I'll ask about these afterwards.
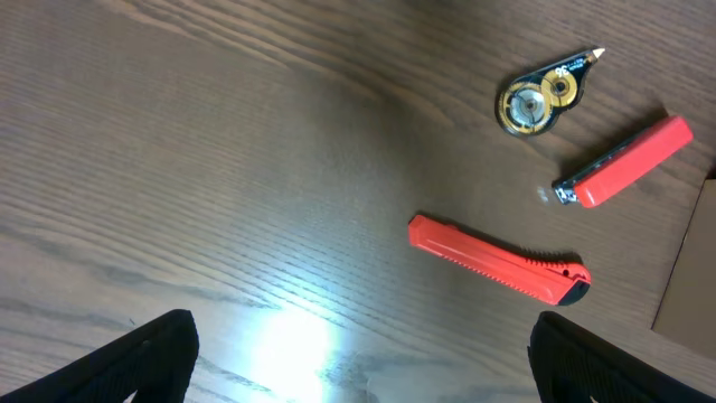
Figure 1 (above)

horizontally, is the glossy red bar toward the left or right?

right

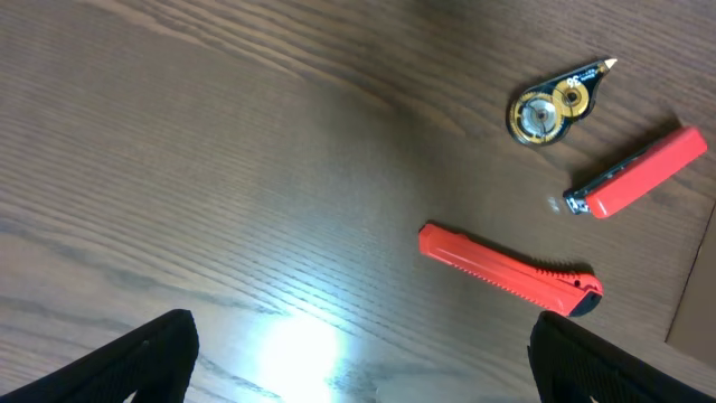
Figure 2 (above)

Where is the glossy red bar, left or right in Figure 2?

right

